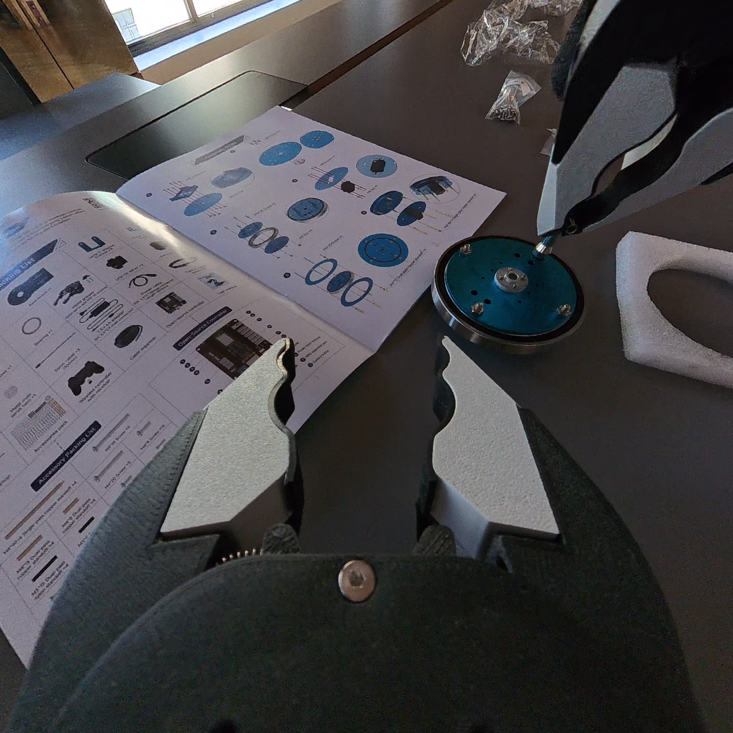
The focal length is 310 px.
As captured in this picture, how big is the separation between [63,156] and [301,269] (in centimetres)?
29.6

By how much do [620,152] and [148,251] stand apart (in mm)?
277

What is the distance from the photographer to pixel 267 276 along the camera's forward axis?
0.227 metres

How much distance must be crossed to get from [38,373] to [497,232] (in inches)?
13.01

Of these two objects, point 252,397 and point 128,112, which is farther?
point 128,112

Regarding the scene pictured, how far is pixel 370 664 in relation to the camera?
0.137 feet

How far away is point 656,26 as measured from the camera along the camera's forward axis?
89 mm

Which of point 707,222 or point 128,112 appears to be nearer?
point 707,222

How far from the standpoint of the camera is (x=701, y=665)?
12.6cm

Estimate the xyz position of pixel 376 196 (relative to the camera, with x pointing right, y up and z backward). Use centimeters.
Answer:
(1.0, 15.5, -28.0)

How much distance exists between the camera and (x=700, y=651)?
12.8 cm

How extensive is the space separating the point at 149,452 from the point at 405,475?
13.2 centimetres

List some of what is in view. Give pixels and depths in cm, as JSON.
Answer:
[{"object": "open printed manual", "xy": [238, 254], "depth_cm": 23.7}, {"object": "oval cut-out", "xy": [674, 349], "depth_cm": 18.6}, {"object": "round blue disc", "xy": [511, 291], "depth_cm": 19.2}]

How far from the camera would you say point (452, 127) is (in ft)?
1.121

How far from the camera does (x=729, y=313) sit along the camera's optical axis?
0.216 m

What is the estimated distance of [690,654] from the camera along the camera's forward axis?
0.127m

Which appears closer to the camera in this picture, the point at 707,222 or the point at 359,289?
the point at 359,289

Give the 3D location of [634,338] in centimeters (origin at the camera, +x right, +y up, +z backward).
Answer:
(16.9, 1.8, -19.4)
